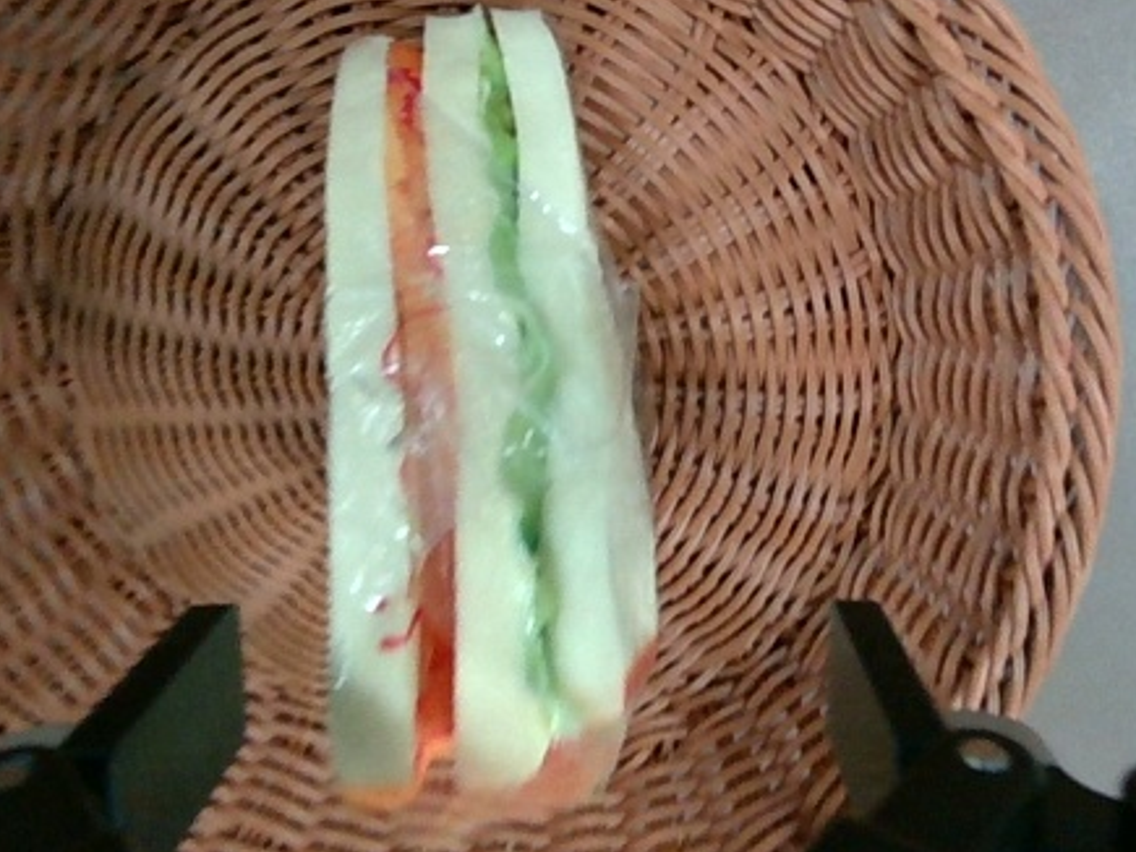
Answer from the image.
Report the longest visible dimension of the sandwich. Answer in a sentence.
The physical length of the sandwich comes to roughly 0.142 meters.
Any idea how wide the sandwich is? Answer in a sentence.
The width across the sandwich works out to 0.051 meters.
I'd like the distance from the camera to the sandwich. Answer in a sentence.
The range from the camera to the sandwich is 0.162 meters.
